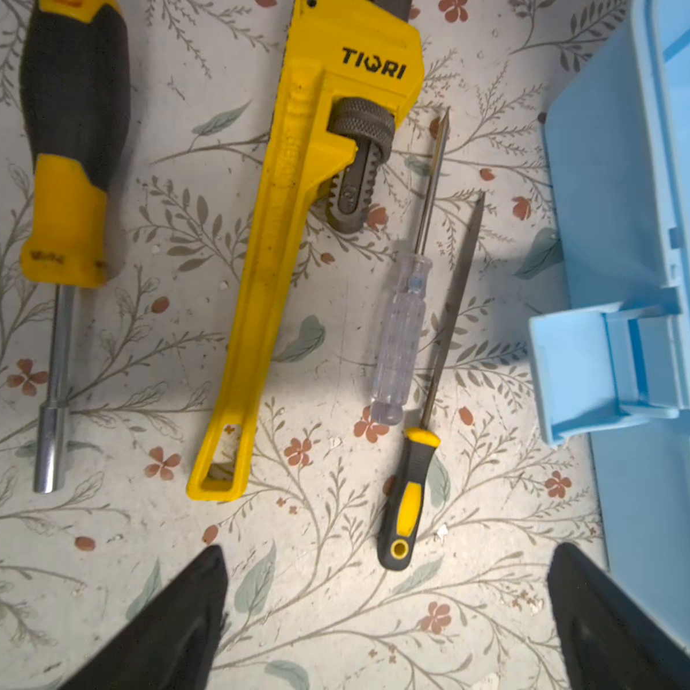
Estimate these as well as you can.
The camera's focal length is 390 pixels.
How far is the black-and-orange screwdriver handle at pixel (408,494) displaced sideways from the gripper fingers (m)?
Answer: Right 0.011 m.
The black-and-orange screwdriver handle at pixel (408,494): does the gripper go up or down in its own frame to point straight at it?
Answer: Down.
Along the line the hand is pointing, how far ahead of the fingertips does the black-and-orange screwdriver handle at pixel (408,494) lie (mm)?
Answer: Roughly 69 mm.
